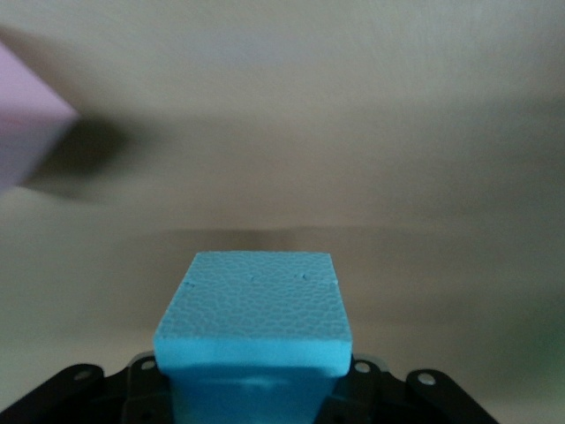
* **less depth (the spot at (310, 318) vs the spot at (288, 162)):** spot at (310, 318)
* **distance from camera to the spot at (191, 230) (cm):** 19.9
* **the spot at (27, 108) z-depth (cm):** 17.3
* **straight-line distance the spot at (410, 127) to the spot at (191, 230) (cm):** 13.3
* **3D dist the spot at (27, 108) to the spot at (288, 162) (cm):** 13.6
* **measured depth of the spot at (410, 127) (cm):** 17.4
